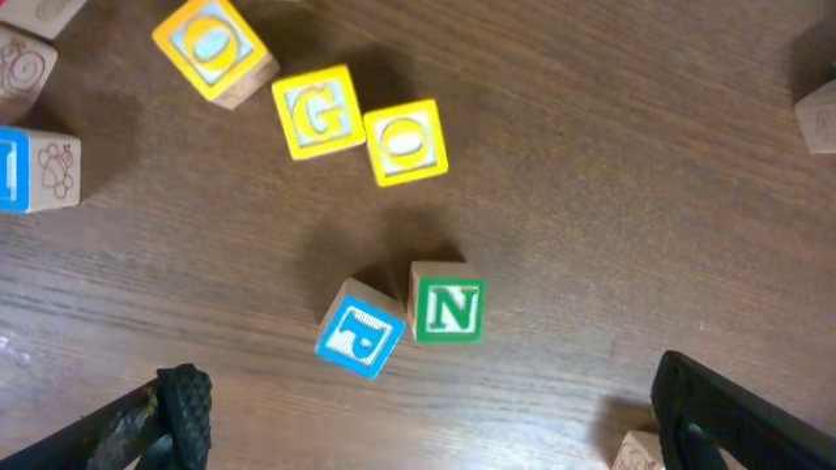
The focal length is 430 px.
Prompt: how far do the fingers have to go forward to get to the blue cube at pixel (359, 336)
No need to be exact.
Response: Approx. 8 cm.

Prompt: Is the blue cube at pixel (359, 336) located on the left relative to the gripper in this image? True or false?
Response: true

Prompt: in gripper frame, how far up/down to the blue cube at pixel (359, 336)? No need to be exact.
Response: 5 cm down.

